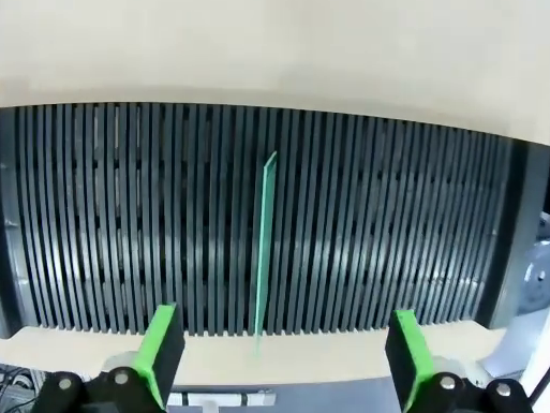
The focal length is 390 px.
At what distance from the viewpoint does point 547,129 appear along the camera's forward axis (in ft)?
1.046

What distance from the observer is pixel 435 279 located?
1.020ft

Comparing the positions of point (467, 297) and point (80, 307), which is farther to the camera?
point (467, 297)

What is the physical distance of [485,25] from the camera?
0.927 ft

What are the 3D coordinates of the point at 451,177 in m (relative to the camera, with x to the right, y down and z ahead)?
(0.144, -0.024, 0.289)

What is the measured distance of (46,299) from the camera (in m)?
0.263

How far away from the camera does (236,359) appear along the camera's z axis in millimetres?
326

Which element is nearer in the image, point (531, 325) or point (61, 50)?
point (61, 50)

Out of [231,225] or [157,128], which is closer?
[157,128]

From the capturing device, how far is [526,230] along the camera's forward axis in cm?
29.0

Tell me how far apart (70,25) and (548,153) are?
40.3 centimetres

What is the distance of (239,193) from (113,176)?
90mm

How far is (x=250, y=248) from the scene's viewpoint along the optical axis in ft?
0.931

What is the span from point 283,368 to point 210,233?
0.156 meters

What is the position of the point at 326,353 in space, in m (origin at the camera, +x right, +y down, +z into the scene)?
(0.048, 0.137, 0.338)

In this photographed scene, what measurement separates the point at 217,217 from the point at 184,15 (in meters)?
0.150

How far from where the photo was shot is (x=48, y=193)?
0.802 ft

